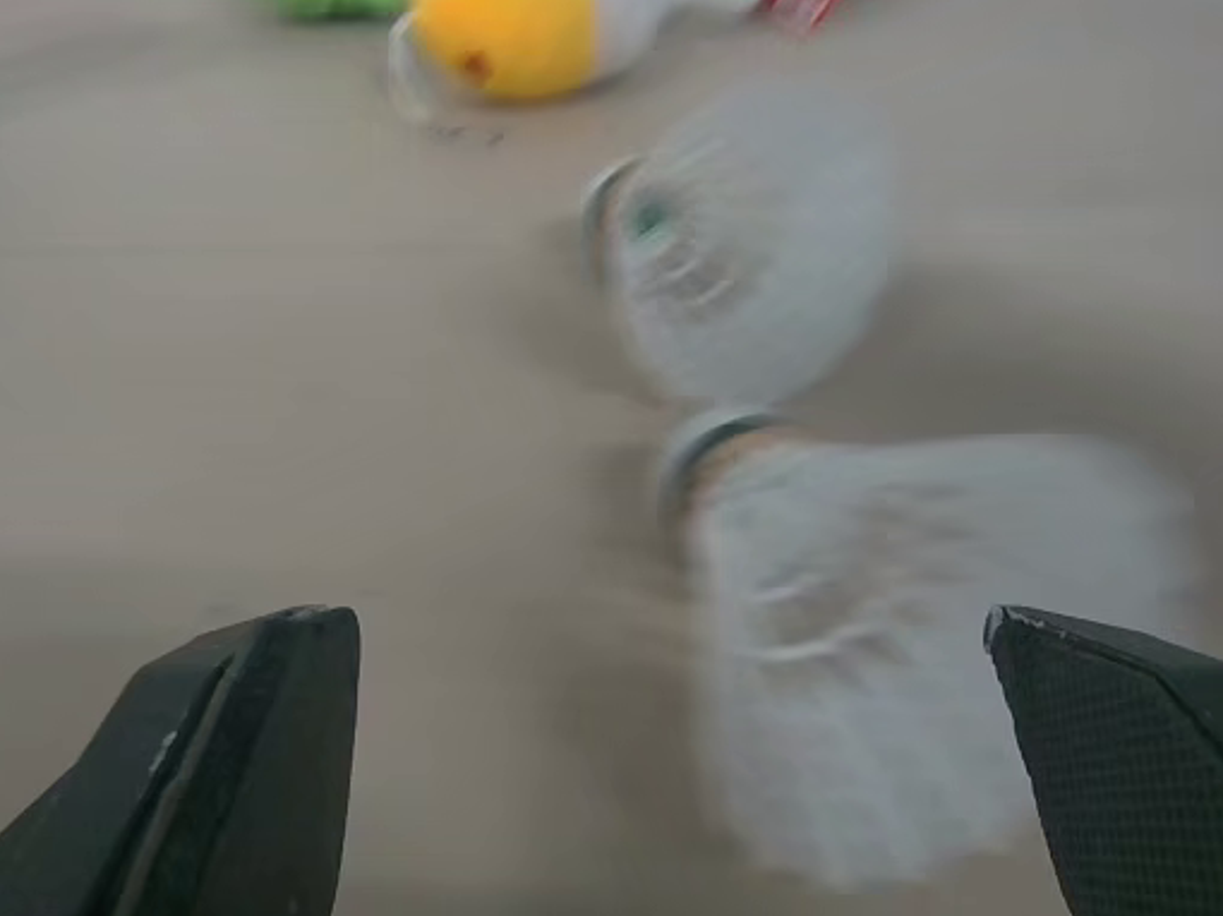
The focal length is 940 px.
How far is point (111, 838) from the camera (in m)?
0.06
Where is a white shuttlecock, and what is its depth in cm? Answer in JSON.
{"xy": [737, 238], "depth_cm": 18.9}
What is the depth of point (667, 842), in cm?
11.2
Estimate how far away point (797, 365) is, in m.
0.19
